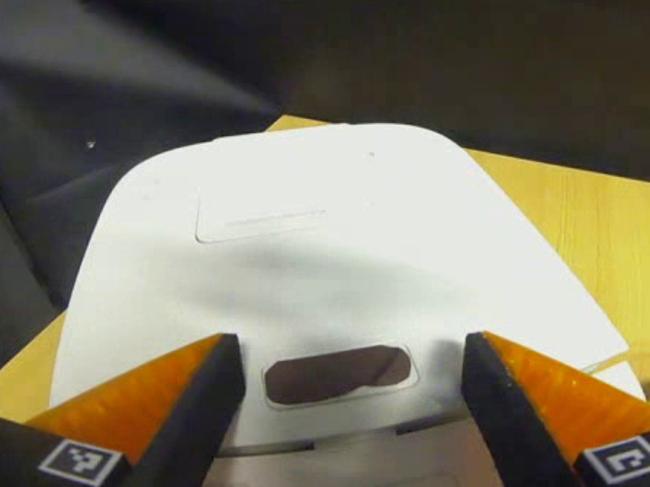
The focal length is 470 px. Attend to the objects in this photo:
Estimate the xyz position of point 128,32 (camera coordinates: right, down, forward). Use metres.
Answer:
(-0.277, -0.312, 0.533)

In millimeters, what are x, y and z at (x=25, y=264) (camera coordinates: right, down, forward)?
(-501, 66, 670)

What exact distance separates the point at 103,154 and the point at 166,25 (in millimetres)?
284

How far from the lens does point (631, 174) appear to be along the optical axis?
45.3 cm

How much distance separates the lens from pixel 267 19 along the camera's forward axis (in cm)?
46.3

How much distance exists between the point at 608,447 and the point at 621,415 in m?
0.024

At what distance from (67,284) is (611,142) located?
864mm

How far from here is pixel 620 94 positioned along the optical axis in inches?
14.81

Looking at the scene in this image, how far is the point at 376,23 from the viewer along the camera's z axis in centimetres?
42.1

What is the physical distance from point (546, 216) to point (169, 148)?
1.827 feet

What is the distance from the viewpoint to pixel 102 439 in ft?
0.309

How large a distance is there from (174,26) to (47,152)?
0.322 meters

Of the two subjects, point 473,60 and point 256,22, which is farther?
point 256,22

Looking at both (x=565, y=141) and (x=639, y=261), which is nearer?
(x=639, y=261)

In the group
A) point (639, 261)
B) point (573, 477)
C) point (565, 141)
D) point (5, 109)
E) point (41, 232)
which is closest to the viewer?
point (573, 477)

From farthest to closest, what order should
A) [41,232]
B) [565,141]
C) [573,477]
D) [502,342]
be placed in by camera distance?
[41,232] → [565,141] → [502,342] → [573,477]

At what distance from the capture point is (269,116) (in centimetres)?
64.3

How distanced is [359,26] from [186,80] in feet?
0.932

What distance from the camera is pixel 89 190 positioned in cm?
70.7

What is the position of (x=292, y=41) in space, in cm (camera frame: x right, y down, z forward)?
(-4.0, -26.1, 48.5)

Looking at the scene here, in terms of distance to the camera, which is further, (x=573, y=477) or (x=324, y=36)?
(x=324, y=36)

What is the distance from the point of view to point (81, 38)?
0.539m

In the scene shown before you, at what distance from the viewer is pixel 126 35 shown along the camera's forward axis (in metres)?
0.537
